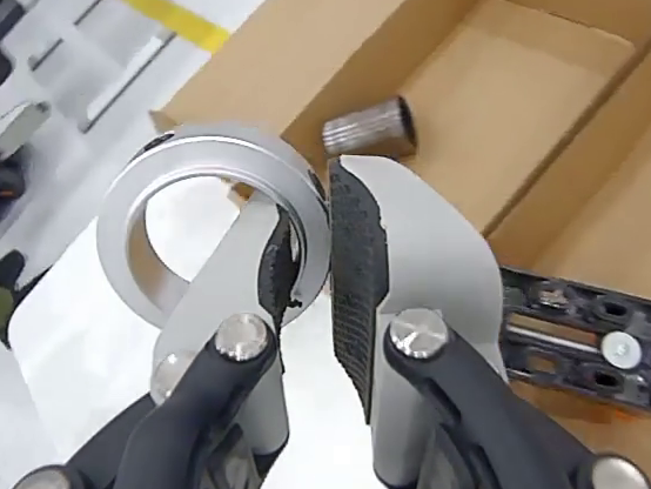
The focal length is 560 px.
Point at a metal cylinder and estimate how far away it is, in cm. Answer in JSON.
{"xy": [376, 131], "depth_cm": 46.9}
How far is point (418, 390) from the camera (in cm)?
8.3
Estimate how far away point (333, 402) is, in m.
0.426
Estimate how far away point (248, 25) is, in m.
0.696
